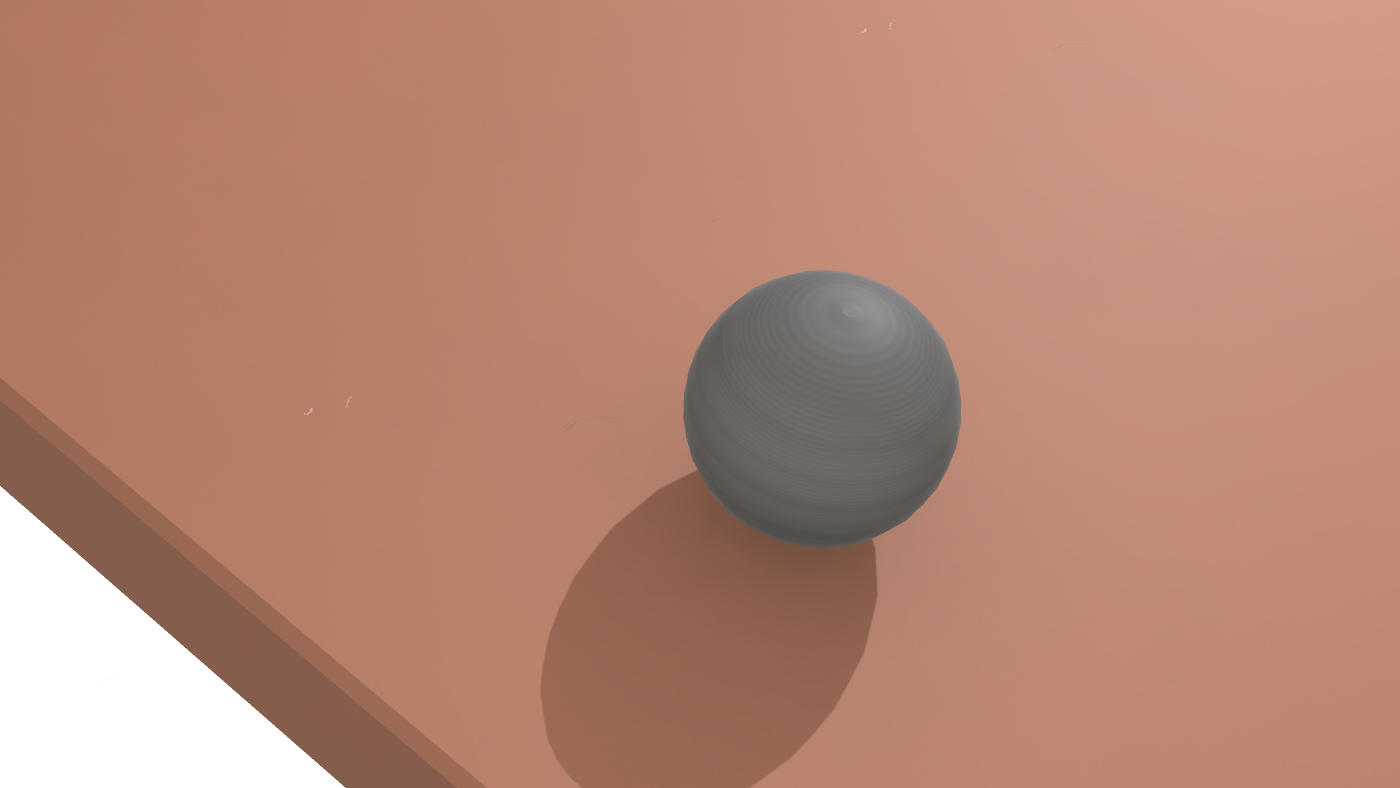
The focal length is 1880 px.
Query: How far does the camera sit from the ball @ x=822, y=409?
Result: Roughly 0.269 metres from the viewpoint.
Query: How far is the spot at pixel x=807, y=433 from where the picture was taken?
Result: 0.269 metres, roughly.
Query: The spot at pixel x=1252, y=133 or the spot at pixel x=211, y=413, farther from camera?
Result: The spot at pixel x=1252, y=133, by depth.
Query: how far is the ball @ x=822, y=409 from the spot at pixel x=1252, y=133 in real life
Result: It's about 0.167 metres.
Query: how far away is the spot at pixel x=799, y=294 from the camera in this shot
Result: Approximately 0.278 metres.
